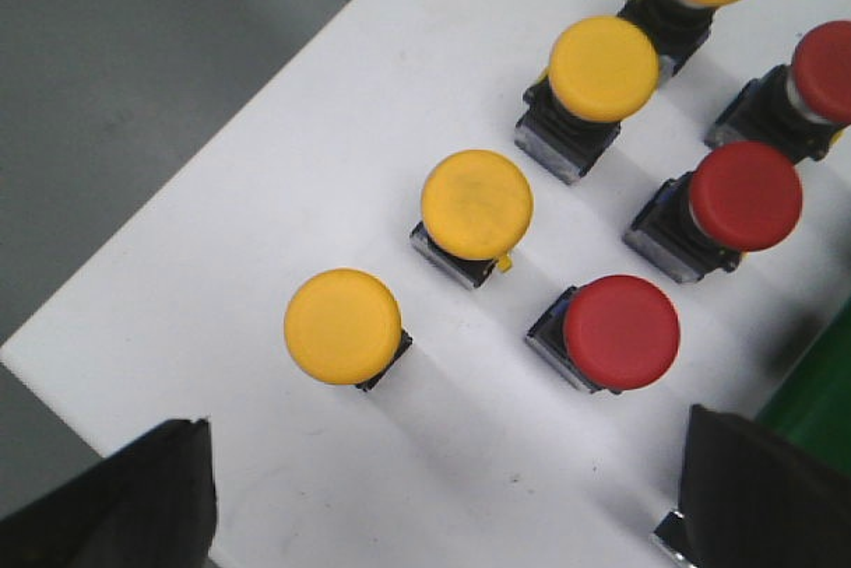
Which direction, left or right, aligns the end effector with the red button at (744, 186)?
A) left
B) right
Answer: B) right
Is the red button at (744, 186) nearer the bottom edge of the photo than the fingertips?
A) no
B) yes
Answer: A) no
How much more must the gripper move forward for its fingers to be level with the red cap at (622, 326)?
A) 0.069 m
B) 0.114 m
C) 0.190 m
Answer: B) 0.114 m
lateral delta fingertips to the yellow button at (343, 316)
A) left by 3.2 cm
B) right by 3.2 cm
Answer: A) left by 3.2 cm
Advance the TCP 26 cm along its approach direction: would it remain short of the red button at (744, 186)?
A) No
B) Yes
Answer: A) No
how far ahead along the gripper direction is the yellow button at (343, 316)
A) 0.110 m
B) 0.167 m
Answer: A) 0.110 m
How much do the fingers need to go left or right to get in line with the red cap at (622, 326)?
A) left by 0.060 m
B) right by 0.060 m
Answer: B) right by 0.060 m
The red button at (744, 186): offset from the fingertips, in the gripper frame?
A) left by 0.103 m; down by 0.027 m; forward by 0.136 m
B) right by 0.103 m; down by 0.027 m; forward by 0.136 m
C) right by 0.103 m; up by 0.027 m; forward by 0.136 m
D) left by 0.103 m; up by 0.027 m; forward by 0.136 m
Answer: C) right by 0.103 m; up by 0.027 m; forward by 0.136 m
